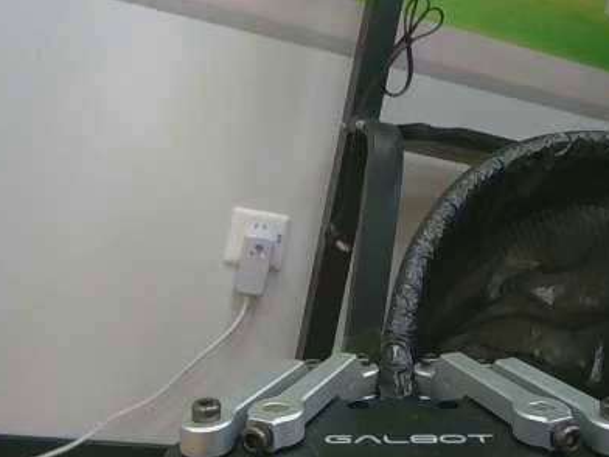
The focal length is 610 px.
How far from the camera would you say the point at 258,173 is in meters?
0.926

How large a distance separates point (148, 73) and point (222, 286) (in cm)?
32.8

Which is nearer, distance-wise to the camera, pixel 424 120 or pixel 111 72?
pixel 111 72

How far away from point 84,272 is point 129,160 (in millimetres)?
172

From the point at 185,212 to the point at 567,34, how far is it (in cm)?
69.3

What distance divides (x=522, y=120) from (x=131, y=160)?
2.056 feet

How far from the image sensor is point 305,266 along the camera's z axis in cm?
95.9

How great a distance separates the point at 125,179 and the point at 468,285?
72.7 centimetres

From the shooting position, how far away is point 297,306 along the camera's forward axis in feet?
3.169

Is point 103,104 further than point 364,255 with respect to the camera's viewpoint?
Yes

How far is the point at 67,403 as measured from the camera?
0.925 m

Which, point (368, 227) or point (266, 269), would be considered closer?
point (368, 227)

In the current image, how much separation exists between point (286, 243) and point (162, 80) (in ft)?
0.984

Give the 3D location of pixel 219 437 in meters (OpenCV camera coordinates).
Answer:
(-0.017, 0.043, 0.129)

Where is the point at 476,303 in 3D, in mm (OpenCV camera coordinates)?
(72, 31, 251)

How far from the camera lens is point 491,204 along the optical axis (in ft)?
0.763

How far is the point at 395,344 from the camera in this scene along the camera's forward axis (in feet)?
0.594

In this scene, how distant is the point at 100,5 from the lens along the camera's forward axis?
854 millimetres

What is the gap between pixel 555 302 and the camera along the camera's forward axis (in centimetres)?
25.6

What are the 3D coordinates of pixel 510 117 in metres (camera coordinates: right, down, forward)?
(0.344, -0.186, 0.989)

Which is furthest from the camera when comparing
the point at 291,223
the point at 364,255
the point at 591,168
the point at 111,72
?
the point at 291,223

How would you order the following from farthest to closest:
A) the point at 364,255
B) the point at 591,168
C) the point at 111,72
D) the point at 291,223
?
the point at 291,223 → the point at 111,72 → the point at 364,255 → the point at 591,168

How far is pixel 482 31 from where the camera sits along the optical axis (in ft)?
3.147
